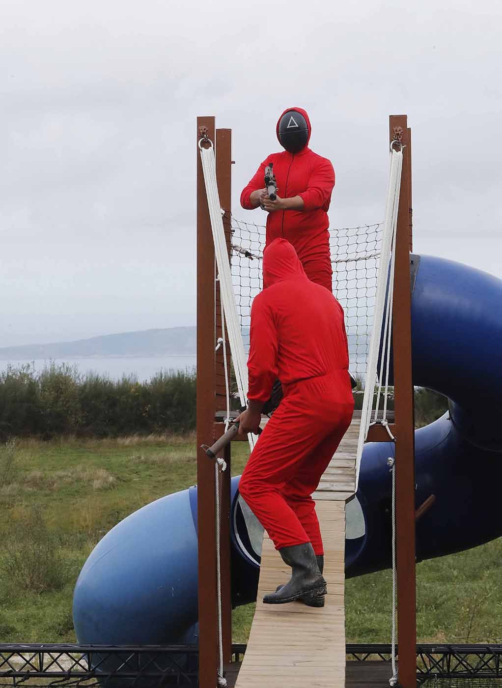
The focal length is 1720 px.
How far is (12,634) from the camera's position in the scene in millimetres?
14656

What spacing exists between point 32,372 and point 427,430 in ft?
108

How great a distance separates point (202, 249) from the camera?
336 inches

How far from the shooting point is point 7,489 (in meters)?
27.0

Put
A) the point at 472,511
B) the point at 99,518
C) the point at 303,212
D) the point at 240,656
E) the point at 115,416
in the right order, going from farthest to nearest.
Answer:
the point at 115,416 → the point at 99,518 → the point at 240,656 → the point at 472,511 → the point at 303,212

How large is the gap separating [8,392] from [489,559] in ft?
76.4

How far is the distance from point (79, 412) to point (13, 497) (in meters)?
14.9

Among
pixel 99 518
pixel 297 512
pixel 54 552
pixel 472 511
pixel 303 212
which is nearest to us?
pixel 297 512

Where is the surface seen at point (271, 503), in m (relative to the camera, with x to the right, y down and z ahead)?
(0.08, 0.60, 6.49)

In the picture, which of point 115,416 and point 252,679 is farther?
point 115,416

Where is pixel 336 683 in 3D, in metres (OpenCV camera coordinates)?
(0.29, 1.14, 5.75)

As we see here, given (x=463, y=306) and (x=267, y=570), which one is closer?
(x=267, y=570)

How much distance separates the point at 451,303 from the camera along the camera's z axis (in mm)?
8992

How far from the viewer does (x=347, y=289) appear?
420 inches

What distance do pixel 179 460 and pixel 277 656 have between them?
27186 millimetres

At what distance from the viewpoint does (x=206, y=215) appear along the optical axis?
850cm

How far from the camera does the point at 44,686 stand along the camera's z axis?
10.7 m

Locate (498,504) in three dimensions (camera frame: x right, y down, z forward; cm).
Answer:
(149, 97, 1037)

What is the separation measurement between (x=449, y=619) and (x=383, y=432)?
7.36 metres

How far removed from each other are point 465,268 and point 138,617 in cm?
303

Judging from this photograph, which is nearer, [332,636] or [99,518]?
[332,636]

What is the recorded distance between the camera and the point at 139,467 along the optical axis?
1255 inches

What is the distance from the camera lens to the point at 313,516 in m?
7.00
